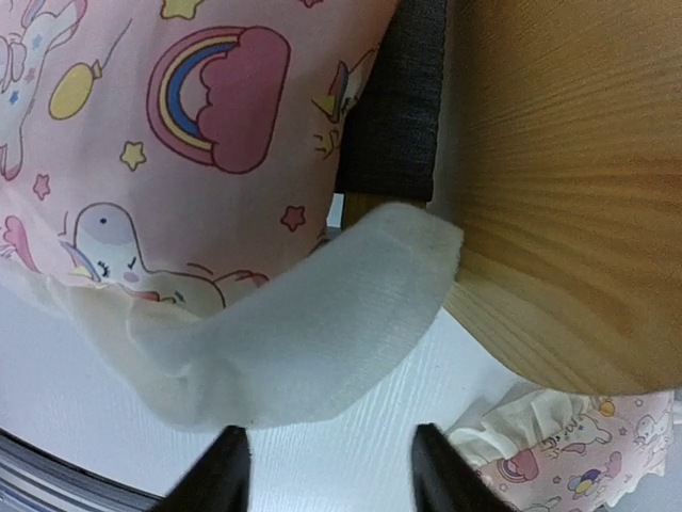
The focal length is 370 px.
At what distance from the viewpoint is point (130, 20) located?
65 millimetres

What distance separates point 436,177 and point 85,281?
0.400 feet

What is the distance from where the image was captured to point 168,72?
6.8 centimetres

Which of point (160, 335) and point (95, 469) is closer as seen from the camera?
point (160, 335)

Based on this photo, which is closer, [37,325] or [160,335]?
[160,335]

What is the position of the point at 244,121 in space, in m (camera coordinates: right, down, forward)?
(-0.020, -0.030, 0.075)

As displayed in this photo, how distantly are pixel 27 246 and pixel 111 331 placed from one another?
0.035 metres

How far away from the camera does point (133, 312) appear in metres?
0.089

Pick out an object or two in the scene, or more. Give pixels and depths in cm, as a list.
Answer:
- headboard [565, 213]: 6.1 cm
- pillow [575, 458]: 19.9 cm

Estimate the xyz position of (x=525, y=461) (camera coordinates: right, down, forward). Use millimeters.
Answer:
(142, 150, 215)

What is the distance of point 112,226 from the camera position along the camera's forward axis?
0.074 metres

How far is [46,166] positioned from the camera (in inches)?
2.75

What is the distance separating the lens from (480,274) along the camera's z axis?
0.319 ft

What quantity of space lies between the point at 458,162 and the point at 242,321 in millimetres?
87

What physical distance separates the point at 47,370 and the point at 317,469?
231 millimetres

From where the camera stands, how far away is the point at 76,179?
0.070 m

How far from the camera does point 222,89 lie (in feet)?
0.235
